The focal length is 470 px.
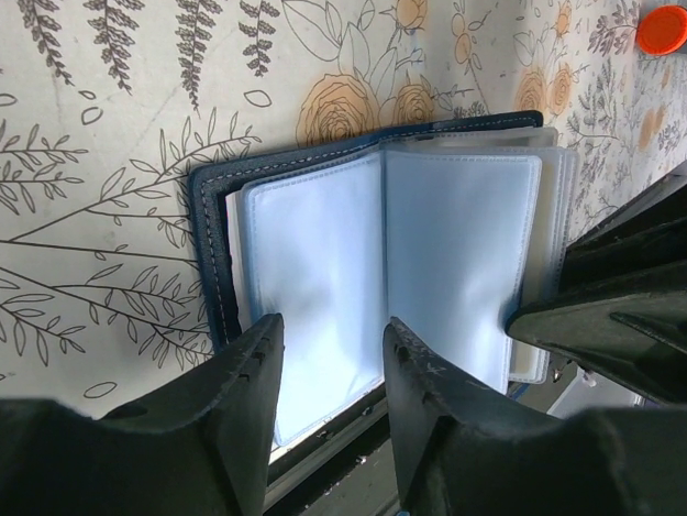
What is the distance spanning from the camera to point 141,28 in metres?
0.11

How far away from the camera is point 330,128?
0.16m

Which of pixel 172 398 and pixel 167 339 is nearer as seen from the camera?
pixel 172 398

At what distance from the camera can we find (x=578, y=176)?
341 mm

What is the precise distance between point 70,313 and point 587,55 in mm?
323

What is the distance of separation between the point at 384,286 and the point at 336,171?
53 mm

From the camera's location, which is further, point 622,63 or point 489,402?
point 622,63

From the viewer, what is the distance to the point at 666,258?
17.3 cm

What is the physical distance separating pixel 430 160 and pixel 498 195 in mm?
24

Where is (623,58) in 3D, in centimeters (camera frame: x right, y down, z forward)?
(20.6, -14.6, 35.0)

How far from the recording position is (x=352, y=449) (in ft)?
0.72

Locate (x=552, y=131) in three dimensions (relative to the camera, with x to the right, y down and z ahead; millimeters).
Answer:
(78, -47, 178)

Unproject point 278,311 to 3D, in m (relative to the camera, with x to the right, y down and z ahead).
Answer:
(-0.020, 0.017, 0.147)

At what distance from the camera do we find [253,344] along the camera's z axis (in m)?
0.11

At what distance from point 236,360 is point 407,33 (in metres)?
0.14

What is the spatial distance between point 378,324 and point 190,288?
3.09 inches

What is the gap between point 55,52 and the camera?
0.10 metres

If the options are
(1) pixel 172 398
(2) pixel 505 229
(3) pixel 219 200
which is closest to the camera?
(1) pixel 172 398

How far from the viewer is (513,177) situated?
0.488 ft

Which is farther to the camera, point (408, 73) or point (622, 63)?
point (622, 63)

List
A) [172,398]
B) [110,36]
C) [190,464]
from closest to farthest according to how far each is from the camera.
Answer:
[190,464]
[172,398]
[110,36]

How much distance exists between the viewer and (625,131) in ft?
1.31

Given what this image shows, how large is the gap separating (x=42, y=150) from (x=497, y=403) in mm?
104
